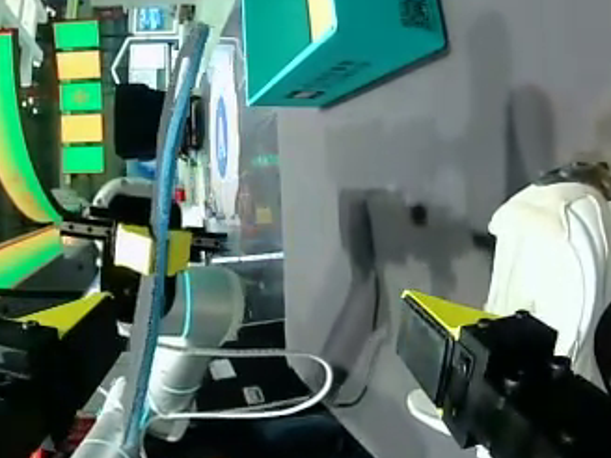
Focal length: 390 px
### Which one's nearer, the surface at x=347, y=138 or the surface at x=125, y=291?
Going with the surface at x=125, y=291.

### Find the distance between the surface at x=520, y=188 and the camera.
It's roughly 32.6 cm from the lens.

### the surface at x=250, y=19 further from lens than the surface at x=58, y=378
Yes.

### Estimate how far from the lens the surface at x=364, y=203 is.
Roughly 60.7 cm from the viewpoint.

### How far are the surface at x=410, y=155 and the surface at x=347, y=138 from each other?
Just about 17.7 cm.

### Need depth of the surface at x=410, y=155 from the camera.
Roughly 48.1 cm from the viewpoint.

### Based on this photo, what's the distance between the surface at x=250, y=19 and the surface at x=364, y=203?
They're about 39.7 cm apart.

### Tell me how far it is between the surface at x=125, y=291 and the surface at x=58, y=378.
Looks like 25.2 cm.

